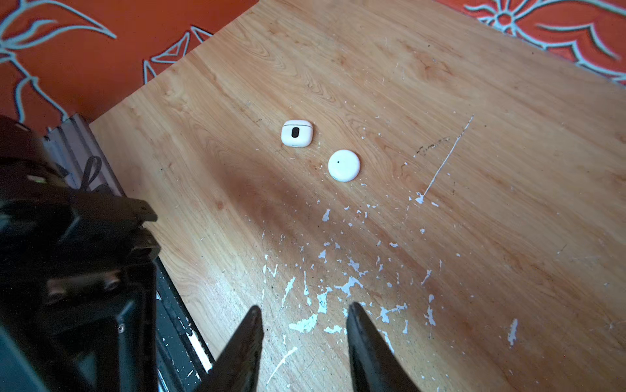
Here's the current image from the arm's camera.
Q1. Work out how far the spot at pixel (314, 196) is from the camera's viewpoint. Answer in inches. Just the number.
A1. 14

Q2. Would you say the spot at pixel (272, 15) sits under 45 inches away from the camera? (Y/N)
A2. Y

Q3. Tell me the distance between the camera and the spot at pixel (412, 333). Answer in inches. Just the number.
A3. 11

